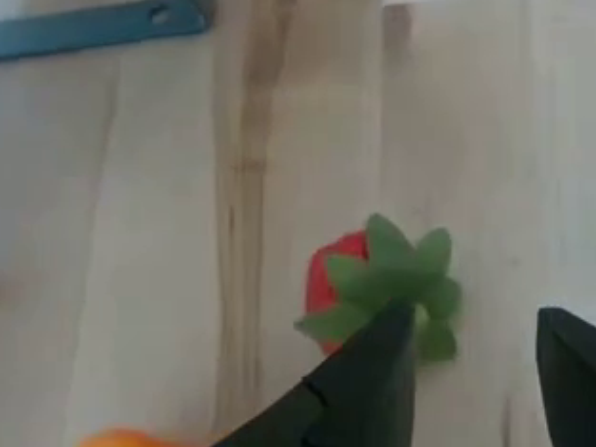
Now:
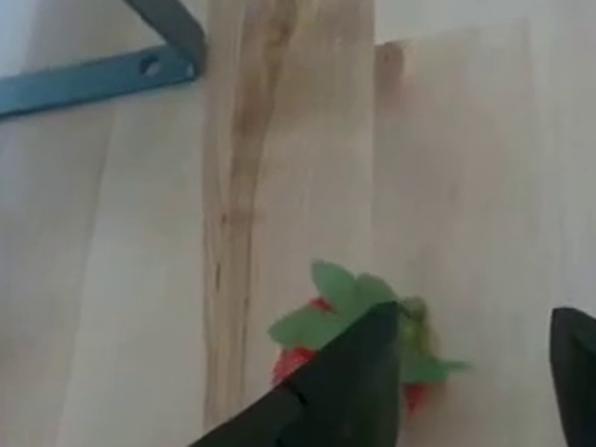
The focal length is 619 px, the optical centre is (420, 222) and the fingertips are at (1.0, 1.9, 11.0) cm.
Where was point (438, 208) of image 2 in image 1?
[442, 161]
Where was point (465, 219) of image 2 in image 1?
[466, 172]
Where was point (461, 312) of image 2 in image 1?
[462, 254]
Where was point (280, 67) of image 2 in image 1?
[290, 22]
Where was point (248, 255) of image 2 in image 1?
[260, 201]
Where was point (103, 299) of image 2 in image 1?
[115, 243]
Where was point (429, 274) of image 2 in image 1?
[432, 222]
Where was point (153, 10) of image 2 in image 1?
out of view
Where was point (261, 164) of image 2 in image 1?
[272, 116]
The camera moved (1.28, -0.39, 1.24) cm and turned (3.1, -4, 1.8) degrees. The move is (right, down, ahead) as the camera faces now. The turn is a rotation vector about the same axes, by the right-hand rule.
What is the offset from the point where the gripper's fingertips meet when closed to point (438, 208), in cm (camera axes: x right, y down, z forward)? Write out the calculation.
In image 1: (442, 161)
Lens distortion: small
Corrected for the turn = (442, 161) rotated by (-3.1, 4, -1.8) degrees = (484, 193)
Parallax in x = 484 - 438 = 46 px
Pixels from centre = 484 - 420 = 64 px
Depth = (focal length · move right - pixels from centre · move ahead) / parallax = (619 · 1.28 - 64 · 1.24) / 46 = (792.32 - 79.36) / 46 = 712.96 / 46 = 15.5 cm
Right of the camera = (x - centre x) · depth / focal length = (438 - 420) · 15.5 / 619 = 0.5 cm
Down from the camera = (y - centre y) · depth / focal length = (208 - 222) · 15.5 / 619 = -0.4 cm
From the fingertips = (right, down, depth) - fingertips = (0.5, -0.4, 15.5) - (1.0, 1.9, 11.0) = (-0.5, -2.3, 4.5) cm
Between the fingers? no
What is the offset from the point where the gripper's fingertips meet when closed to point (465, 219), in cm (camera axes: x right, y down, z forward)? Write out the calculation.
In image 1: (466, 172)
Lens distortion: small
Corrected for the turn = (466, 172) rotated by (-3.1, 4, -1.8) degrees = (508, 203)
Parallax in x = 508 - 465 = 43 px
Pixels from centre = 508 - 420 = 88 px
Depth = (focal length · move right - pixels from centre · move ahead) / parallax = (619 · 1.28 - 88 · 1.24) / 43 = (792.32 - 109.12) / 43 = 683.2 / 43 = 15.9 cm
Right of the camera = (x - centre x) · depth / focal length = (465 - 420) · 15.9 / 619 = 1.2 cm
Down from the camera = (y - centre y) · depth / focal length = (219 - 222) · 15.9 / 619 = -0.1 cm
From the fingertips = (right, down, depth) - fingertips = (1.2, -0.1, 15.9) - (1.0, 1.9, 11.0) = (0.2, -2.0, 4.9) cm
Between the fingers? no
